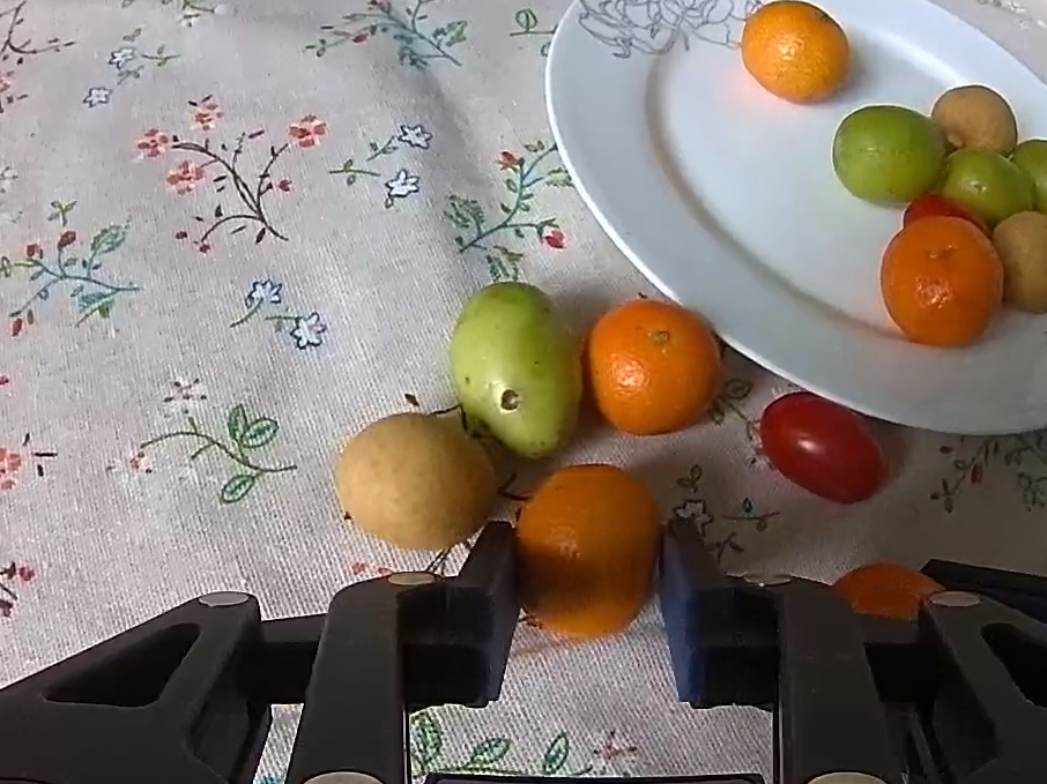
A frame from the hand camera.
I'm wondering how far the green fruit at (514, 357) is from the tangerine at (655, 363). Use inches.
My estimate is 1.1 in.

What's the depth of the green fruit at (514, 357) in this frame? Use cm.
Depth: 17.0 cm.

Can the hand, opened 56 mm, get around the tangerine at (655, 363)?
yes

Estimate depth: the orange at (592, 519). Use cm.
The camera is 14.1 cm from the orange at (592, 519).

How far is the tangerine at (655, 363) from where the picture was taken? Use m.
Around 0.175 m.

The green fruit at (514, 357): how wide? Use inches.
I'd estimate 1.0 in.

